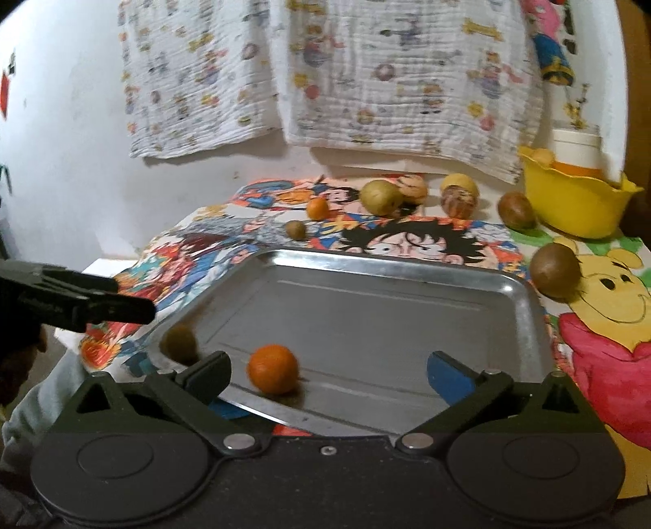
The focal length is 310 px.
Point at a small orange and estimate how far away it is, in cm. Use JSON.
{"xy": [272, 368], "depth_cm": 18.2}
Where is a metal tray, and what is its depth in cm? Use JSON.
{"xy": [362, 322], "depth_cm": 25.3}
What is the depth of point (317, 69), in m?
0.44
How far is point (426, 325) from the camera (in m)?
0.24
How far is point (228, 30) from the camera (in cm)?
44.7
